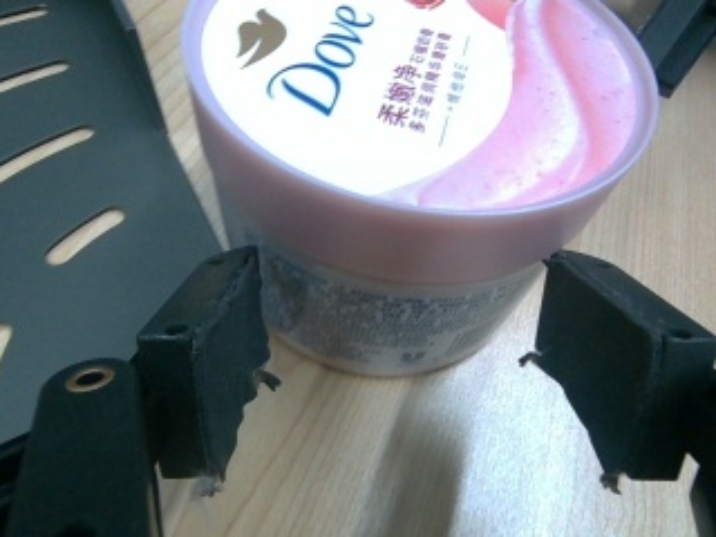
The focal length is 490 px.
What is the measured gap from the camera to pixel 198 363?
6.8 cm

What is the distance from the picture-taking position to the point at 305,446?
4.80 inches

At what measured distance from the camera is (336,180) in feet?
0.256

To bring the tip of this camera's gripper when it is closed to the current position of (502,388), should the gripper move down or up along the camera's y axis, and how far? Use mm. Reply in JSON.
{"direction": "down", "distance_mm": 26}

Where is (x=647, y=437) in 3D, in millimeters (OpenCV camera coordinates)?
(43, 25, 71)

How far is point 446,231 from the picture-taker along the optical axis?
0.258 ft

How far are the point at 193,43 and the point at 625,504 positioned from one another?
0.477 ft

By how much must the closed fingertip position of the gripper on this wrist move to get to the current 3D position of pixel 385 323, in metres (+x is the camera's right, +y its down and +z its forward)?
(-0.004, 0.004, -0.008)

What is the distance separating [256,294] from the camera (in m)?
0.090

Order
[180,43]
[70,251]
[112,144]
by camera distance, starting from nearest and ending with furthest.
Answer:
[70,251] < [112,144] < [180,43]

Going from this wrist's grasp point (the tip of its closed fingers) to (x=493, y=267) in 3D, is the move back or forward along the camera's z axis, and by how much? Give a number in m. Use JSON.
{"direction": "back", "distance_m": 0.023}

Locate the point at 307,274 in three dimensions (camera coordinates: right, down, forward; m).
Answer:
(-0.010, 0.001, 0.098)

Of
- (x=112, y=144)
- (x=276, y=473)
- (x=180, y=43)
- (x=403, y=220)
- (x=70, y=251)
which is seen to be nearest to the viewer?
(x=403, y=220)

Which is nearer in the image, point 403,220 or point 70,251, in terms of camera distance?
point 403,220

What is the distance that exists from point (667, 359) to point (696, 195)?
0.503 ft

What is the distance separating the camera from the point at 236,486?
0.378 ft

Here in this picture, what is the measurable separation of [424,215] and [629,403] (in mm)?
42

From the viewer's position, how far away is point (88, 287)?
0.139 meters

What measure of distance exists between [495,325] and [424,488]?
45 millimetres

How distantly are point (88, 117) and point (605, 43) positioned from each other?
0.166 metres

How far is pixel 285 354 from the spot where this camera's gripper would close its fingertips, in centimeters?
4.0

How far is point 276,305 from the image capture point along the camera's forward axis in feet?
0.352

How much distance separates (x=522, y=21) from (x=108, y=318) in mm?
129

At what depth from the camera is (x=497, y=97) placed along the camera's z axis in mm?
92

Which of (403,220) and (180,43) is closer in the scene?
(403,220)

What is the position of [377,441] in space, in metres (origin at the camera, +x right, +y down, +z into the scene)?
(0.005, 0.044, 0.124)

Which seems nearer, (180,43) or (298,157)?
(298,157)
